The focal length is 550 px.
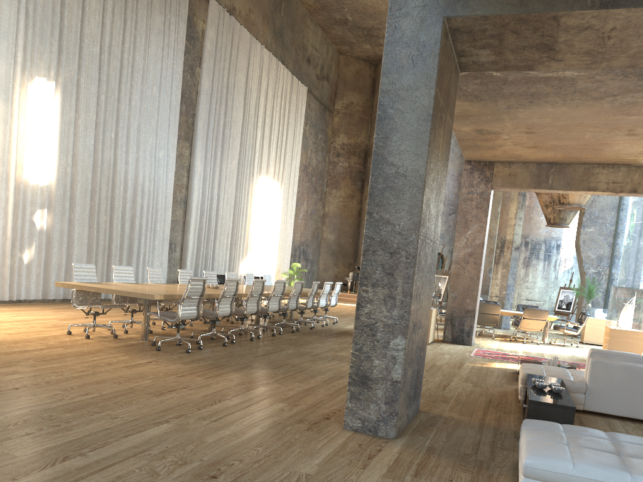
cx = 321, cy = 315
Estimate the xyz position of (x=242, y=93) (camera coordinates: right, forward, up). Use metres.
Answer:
(-2.57, 17.99, 7.25)

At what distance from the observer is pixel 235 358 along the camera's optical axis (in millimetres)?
7362

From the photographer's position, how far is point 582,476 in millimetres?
3064

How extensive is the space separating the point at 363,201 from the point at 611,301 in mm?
29093

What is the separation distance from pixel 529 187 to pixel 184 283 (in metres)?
7.10

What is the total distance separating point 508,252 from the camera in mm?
17113

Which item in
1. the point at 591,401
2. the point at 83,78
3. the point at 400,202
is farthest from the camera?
the point at 83,78

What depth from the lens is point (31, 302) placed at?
11376 mm

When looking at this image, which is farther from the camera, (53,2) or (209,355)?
(53,2)

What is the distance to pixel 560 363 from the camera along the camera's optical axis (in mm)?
8383

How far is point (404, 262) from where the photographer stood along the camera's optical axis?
4.33 meters

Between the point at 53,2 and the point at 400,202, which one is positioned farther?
the point at 53,2

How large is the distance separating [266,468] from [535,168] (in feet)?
31.9

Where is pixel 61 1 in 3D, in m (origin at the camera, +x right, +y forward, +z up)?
(-5.19, 11.04, 6.28)

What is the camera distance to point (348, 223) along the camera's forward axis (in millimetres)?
27494

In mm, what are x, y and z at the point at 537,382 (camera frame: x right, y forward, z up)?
(2060, 5271, -640)

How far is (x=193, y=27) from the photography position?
50.3 feet

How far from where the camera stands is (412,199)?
4.29 meters

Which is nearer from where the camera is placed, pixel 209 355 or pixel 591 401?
pixel 591 401

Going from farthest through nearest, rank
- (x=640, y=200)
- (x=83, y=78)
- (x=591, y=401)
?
(x=640, y=200) → (x=83, y=78) → (x=591, y=401)

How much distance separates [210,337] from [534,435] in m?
6.29

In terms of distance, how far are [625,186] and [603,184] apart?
382 mm

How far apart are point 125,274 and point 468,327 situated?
272 inches
